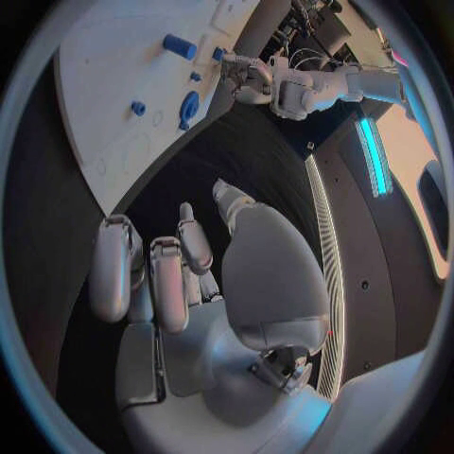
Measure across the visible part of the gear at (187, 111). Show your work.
Physical size ≈ 7.5 cm
Edges: (182, 128), (195, 92)
Apparent size = sqrt((195 - 182)^2 + (128 - 92)^2) = 38 px
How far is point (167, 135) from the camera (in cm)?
24.0
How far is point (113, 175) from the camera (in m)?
0.140
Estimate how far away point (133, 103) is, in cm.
9.8
